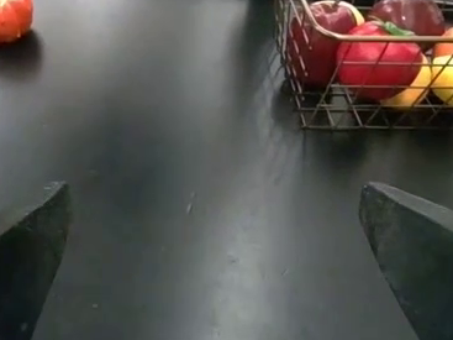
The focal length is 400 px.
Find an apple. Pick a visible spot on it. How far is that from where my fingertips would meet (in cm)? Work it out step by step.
Where the fingertips would meet: at (221, 203), depth ≈ 11.0 cm
Apple: at (311, 48), depth ≈ 36.7 cm
Forward = object depth − fingertip depth = 36.7 − 11.0 = 25.7 cm
Right of the fingertips ≈ 10.7 cm
Down from the fingertips ≈ -9.7 cm
Straight-line distance = √(forward² + right² + down²) = √(25.7² + 10.7² + (-9.7)²) = 29.5 cm
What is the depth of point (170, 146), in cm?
37.3
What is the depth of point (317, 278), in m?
0.287
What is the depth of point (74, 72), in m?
0.445
